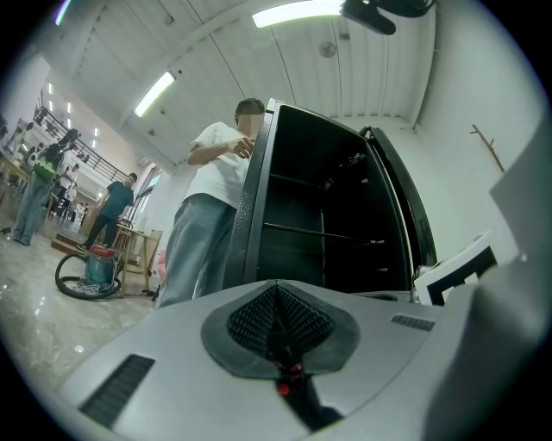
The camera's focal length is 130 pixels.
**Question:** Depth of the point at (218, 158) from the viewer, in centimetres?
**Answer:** The point at (218, 158) sits about 52.8 centimetres away.

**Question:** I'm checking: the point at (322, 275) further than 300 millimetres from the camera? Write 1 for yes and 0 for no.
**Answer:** 1

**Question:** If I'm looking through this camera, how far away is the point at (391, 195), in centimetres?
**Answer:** Looks like 27.0 centimetres.

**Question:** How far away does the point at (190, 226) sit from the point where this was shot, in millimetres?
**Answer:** Looks like 380 millimetres.

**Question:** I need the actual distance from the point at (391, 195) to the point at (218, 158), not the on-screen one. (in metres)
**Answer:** Straight line: 0.637 metres.

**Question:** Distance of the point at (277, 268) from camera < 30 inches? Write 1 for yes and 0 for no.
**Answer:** 1

